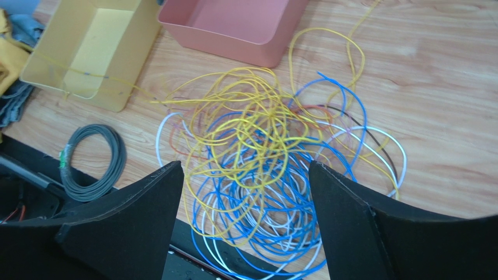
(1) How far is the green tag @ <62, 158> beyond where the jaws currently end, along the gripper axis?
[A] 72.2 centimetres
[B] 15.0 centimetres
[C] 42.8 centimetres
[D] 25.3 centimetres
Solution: [B]
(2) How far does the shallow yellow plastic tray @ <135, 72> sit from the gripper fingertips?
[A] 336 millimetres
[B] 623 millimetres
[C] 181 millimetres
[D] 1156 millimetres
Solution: [A]
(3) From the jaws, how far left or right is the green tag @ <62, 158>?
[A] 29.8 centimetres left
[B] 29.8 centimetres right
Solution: [A]
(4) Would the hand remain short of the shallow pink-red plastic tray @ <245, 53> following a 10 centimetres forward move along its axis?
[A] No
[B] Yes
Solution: [B]
